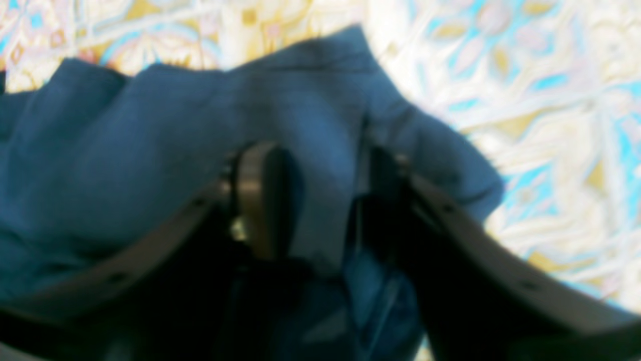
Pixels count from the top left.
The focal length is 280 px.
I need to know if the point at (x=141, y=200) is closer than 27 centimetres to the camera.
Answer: yes
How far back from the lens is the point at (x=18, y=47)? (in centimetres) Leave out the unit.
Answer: 15.7
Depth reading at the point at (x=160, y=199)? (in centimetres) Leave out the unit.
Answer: 12.6
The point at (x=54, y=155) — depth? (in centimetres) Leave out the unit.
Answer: 12.9
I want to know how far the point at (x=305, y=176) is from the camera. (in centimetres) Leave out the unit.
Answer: 11.8
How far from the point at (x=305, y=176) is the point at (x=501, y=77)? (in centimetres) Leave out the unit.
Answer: 10.8
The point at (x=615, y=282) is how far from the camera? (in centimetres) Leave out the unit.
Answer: 12.9
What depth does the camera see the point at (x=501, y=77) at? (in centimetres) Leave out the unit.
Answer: 13.4
